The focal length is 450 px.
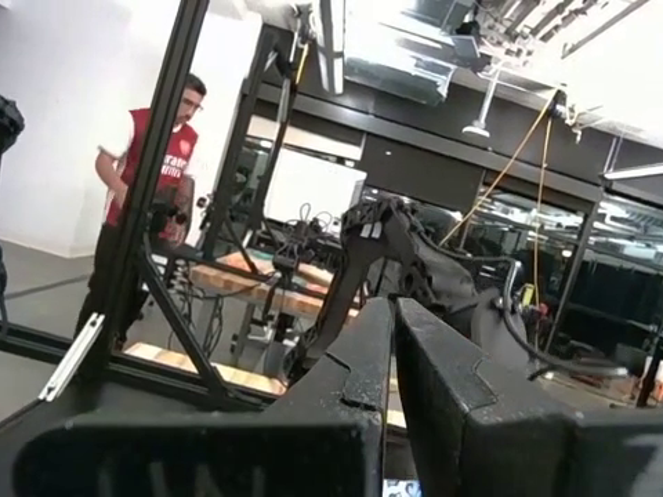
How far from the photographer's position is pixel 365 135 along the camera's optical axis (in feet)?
14.395

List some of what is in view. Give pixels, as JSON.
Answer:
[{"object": "red vest", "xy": [177, 148]}]

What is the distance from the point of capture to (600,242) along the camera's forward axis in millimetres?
4509

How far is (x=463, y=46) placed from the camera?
10.764 feet

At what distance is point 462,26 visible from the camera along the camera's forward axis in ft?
10.306

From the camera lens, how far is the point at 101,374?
78.5cm

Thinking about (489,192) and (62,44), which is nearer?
(62,44)

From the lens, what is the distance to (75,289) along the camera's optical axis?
133.52 inches

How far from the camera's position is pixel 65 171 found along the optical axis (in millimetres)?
3692

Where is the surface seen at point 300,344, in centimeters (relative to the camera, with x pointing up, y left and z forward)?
(-16.6, 5.2, 78.8)

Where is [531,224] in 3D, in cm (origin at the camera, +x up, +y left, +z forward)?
(25.0, -206.3, 449.8)

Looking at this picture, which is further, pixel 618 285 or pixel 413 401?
pixel 618 285

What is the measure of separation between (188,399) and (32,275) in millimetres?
3148

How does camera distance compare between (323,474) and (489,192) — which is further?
(489,192)

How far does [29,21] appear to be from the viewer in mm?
3598

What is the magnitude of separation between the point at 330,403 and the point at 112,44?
4.283m

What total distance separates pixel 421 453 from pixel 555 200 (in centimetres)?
497.4

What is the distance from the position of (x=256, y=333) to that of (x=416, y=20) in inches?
99.23
